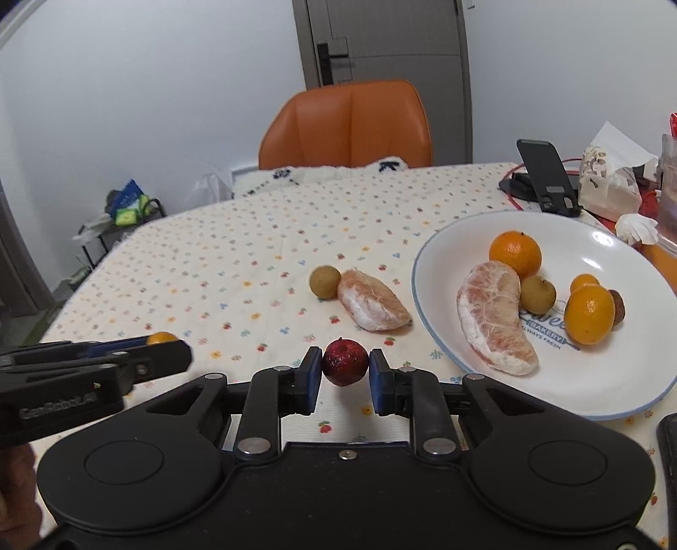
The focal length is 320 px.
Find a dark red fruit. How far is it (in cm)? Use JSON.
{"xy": [346, 359], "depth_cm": 12.8}
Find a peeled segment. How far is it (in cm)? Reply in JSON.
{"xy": [487, 298], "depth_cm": 18.7}
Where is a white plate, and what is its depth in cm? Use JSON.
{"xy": [598, 369], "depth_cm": 14.6}
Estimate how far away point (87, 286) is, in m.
0.341
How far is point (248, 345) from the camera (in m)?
0.221
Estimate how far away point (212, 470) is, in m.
0.046
